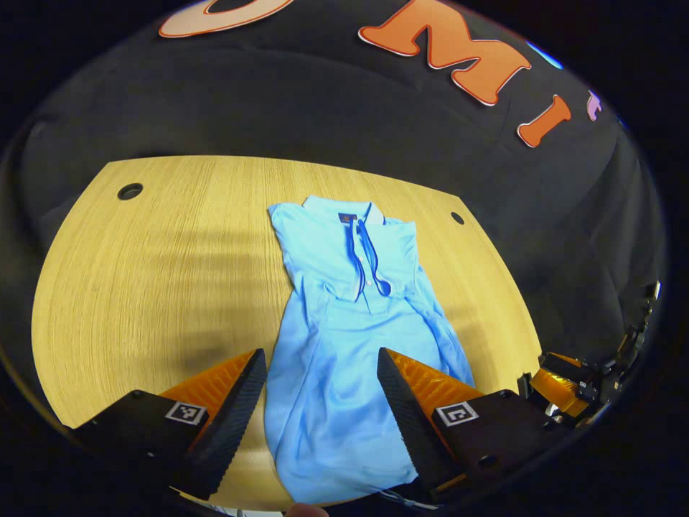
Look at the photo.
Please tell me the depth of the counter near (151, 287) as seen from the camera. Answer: 218 mm
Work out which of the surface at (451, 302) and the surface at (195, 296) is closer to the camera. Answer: The surface at (195, 296)
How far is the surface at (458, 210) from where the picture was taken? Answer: 680 mm
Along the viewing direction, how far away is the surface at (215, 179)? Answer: 375 mm
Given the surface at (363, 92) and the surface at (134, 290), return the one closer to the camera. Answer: The surface at (134, 290)
